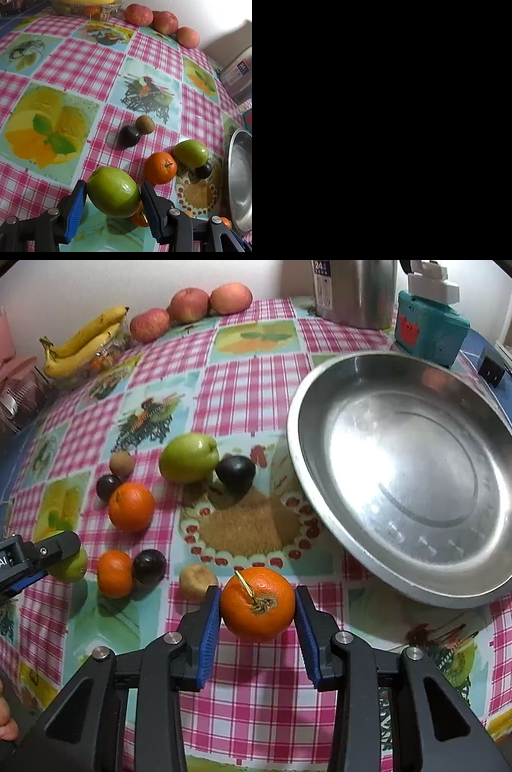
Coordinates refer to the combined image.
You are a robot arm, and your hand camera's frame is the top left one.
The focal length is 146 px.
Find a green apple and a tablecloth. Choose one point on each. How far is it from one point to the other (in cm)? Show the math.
Green apple: pixel (113, 193), depth ≈ 9.9 cm
Tablecloth: pixel (67, 56), depth ≈ 20.5 cm
Offset across the image ≈ 19.9 cm
Depth offset = 20.5 - 9.9 = 10.6 cm
Total distance = √(offset across the image² + depth offset²) = √(19.9² + 10.6²) = 22.5 cm
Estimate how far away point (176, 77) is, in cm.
24.9
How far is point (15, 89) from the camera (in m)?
0.169
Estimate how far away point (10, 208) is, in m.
0.126
